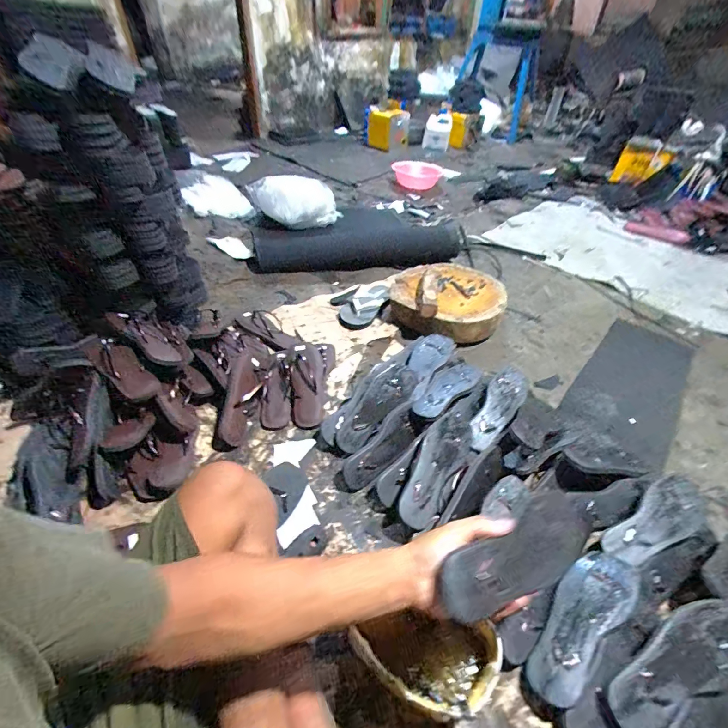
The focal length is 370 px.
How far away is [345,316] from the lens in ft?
3.745

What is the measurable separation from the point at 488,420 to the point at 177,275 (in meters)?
0.845

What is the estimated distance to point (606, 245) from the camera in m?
1.589

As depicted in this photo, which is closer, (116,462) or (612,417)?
(116,462)

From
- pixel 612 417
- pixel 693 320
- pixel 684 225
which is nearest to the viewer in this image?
pixel 612 417

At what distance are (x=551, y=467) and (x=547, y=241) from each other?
48.07 inches

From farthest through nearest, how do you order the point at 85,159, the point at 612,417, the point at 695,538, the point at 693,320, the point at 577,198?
the point at 577,198 > the point at 693,320 > the point at 612,417 > the point at 85,159 > the point at 695,538

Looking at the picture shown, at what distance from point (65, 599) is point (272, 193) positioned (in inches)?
65.17

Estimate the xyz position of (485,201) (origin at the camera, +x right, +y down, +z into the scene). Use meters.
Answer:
(0.656, -0.875, 1.979)

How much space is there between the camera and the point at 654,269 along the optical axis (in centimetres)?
144.8

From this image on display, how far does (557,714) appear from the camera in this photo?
47.2cm

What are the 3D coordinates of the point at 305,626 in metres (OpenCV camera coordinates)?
(-0.055, 0.246, 0.344)

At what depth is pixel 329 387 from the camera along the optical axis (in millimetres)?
917

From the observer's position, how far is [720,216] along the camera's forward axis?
5.610ft

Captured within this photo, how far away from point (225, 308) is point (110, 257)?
0.362m

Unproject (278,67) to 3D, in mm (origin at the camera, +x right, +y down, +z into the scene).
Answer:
(-526, -1823, 2256)

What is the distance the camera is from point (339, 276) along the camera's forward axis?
1364mm

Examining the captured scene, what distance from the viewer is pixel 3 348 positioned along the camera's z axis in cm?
86.8

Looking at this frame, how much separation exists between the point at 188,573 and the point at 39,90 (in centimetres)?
85.6

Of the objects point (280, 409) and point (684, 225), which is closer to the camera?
point (280, 409)

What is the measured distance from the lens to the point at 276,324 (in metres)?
1.099

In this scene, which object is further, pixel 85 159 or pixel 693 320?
pixel 693 320

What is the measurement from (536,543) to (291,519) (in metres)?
0.409
